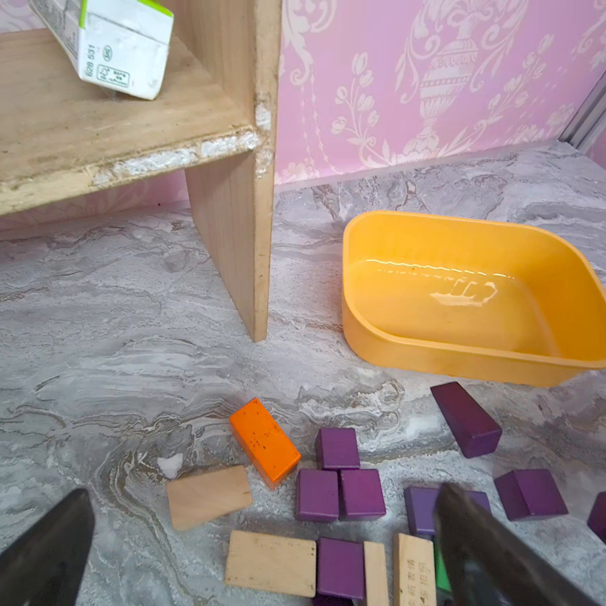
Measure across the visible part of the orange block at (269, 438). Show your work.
True size ≈ 3.2 cm
Endpoints: (248, 455), (282, 429)
Apparent size = √((282 - 248)² + (455 - 429)²) = 43 px
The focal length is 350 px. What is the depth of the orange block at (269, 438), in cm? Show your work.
Depth = focal length × true size / apparent size = 350 × 3.2 / 43 = 26.0 cm
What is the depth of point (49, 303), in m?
0.387
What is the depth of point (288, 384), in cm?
33.8
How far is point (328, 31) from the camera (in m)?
0.409
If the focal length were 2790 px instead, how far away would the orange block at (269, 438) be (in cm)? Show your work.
Depth = focal length × true size / apparent size = 2790 × 3.2 / 43 = 207.6 cm
